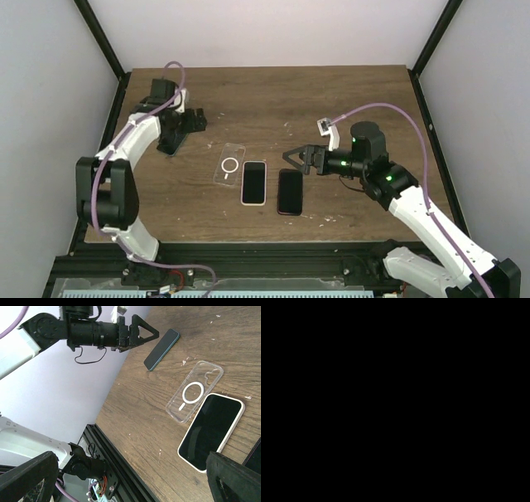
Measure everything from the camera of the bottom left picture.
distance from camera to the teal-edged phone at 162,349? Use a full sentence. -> The z-distance from the camera to the teal-edged phone at 162,349 is 20.7 inches.
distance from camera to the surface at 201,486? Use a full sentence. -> The z-distance from the camera to the surface at 201,486 is 11.5 inches.
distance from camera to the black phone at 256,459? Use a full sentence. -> The z-distance from the camera to the black phone at 256,459 is 9.4 inches.
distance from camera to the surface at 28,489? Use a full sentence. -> The z-distance from the camera to the surface at 28,489 is 2.8 inches.
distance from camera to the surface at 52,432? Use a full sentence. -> The z-distance from the camera to the surface at 52,432 is 28.9 inches.
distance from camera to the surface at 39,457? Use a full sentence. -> The z-distance from the camera to the surface at 39,457 is 3.2 inches.
